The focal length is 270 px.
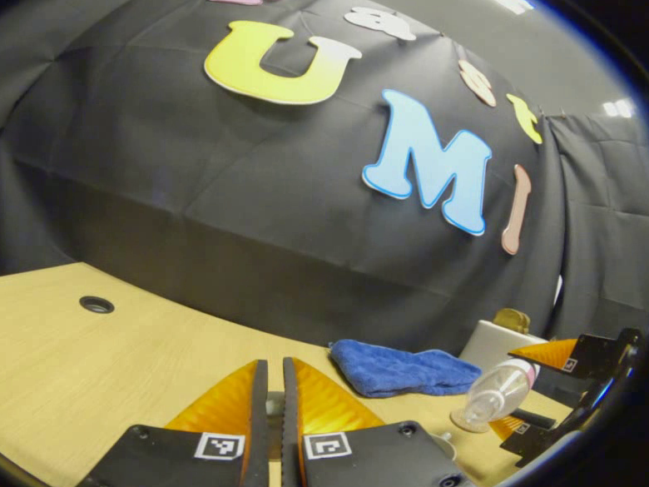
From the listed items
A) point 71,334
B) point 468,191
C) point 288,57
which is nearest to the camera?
point 71,334

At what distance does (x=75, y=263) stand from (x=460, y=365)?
91.9 cm

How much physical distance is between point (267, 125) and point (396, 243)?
0.392 metres

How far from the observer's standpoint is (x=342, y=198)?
535 mm

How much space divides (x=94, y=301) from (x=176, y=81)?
518mm

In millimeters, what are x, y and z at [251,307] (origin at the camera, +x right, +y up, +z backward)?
(-139, -143, -490)

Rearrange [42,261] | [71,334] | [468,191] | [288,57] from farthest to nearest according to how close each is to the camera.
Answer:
[468,191]
[288,57]
[42,261]
[71,334]

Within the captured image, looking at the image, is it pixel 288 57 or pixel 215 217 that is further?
pixel 288 57

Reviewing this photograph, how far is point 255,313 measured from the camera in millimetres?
492

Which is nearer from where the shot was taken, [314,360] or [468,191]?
[314,360]

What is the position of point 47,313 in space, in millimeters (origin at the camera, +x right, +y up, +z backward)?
(-329, -100, -178)

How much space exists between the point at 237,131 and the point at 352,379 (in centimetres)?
55.8

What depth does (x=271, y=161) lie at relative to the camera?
0.493m

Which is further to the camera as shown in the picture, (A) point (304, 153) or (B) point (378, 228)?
(B) point (378, 228)

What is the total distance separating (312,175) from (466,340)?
658mm

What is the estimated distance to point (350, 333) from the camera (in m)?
0.548

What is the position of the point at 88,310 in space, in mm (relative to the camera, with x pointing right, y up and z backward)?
(-321, -108, -250)

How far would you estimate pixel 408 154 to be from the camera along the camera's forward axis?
1.918 feet

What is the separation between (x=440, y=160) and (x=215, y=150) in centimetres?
53.4

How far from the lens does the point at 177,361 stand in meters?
0.257

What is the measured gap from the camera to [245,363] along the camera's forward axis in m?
0.335

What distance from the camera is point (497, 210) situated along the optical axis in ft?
2.188

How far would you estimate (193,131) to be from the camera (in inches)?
16.96
